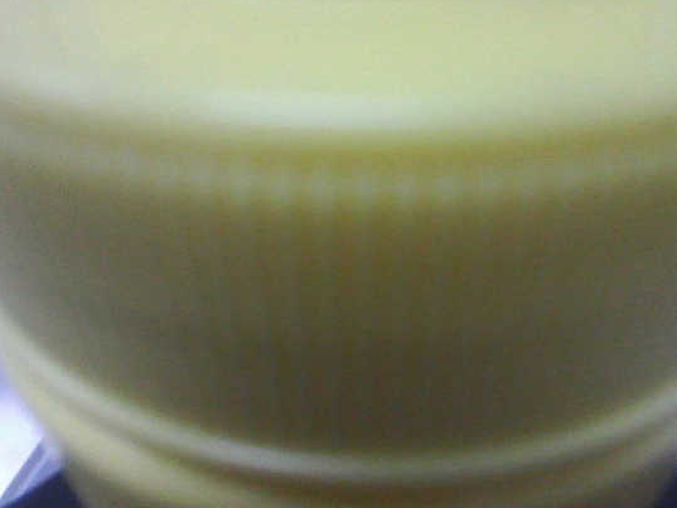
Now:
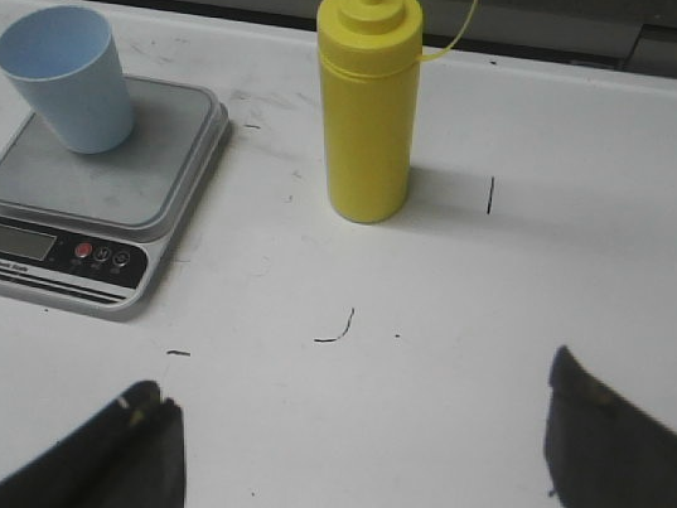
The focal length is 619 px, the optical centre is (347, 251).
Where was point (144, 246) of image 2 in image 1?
out of view
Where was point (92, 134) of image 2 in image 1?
out of view
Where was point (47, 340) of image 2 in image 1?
out of view
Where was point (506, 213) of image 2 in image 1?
out of view
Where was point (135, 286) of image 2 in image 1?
out of view
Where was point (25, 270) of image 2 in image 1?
out of view
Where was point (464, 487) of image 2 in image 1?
out of view
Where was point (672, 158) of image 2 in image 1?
out of view
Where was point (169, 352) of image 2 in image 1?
out of view
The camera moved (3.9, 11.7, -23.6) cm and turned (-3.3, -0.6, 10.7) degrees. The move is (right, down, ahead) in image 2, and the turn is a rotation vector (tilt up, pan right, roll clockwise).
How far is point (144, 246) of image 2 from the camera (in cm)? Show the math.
Match in image 1: out of view, so can't triangulate
Estimated depth: about 44.1 cm
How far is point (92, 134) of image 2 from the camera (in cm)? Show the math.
Match in image 1: out of view, so can't triangulate
Estimated depth: about 44.3 cm
